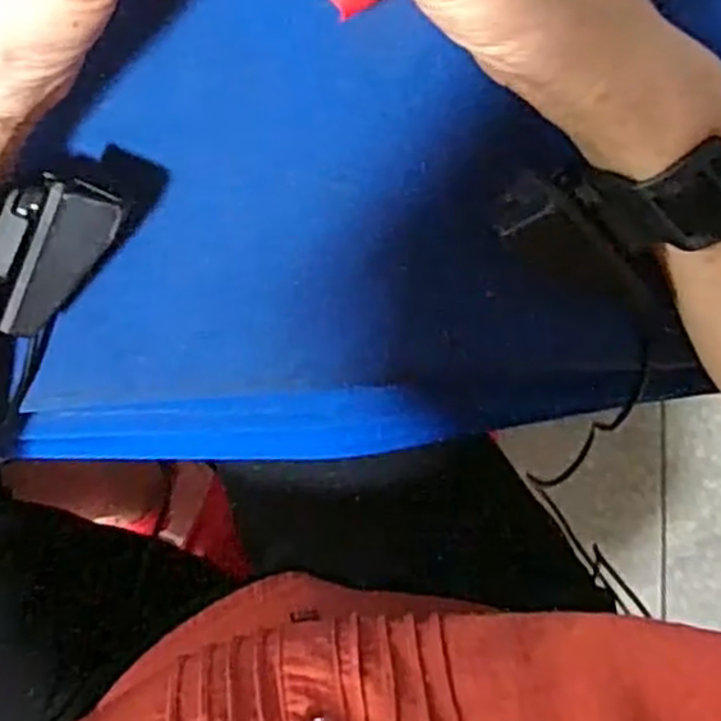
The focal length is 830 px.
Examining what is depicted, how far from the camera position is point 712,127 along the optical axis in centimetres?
27.2

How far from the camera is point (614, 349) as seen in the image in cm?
38.5

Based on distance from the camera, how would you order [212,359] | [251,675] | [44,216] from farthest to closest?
[212,359] → [251,675] → [44,216]

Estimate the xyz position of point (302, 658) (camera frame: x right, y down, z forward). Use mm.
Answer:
(-23, 109, 330)

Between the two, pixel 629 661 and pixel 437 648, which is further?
pixel 437 648

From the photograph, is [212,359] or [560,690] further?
[212,359]

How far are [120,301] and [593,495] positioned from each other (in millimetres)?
999

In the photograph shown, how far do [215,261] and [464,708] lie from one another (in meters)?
0.188

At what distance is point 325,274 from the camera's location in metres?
0.353

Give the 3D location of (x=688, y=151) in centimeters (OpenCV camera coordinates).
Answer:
(10.6, -6.9, 27.5)

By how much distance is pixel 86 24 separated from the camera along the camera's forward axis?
239 mm

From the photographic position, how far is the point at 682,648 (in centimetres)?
29.7

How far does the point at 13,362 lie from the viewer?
0.340 meters

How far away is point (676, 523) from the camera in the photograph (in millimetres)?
1190

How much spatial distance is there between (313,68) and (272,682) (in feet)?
0.771

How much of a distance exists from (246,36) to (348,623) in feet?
0.783

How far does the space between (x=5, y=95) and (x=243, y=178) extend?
11.3 centimetres

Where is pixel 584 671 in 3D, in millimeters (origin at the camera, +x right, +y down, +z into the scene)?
(72, 99, 301)

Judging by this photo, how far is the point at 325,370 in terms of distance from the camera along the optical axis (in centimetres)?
36.8

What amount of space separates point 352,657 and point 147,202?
0.195 meters

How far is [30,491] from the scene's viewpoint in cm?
70.0

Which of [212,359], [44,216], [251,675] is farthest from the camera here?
[212,359]
